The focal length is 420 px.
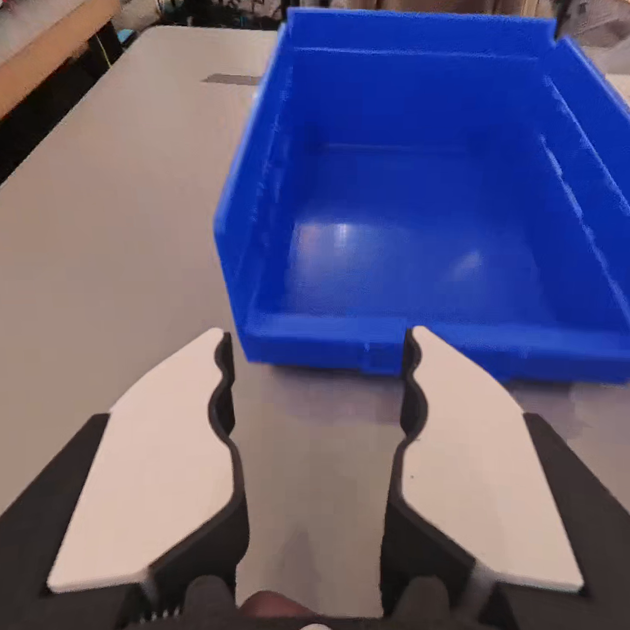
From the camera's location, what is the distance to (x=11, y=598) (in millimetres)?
54

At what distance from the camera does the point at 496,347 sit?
20.0cm

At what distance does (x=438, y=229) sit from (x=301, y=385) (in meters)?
0.18

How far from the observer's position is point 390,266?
0.31 m

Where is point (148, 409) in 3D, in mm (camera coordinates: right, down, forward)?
(-36, 21, 90)

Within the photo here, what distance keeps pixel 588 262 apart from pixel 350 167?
0.23 metres

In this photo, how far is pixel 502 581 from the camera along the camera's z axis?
5.6 centimetres

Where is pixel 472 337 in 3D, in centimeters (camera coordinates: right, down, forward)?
(7.8, 1.3, 20.3)

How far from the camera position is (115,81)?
1.727 ft

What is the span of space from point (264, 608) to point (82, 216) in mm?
321

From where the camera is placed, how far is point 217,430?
0.09m

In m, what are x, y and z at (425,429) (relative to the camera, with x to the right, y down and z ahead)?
(0.023, 0.024, 0.083)

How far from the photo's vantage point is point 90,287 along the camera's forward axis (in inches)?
11.71

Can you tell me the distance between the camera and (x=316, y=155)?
416 mm

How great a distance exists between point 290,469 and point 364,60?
0.34 m

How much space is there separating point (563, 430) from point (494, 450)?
0.18m

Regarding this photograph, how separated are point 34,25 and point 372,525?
0.61 meters

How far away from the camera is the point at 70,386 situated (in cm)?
24.3
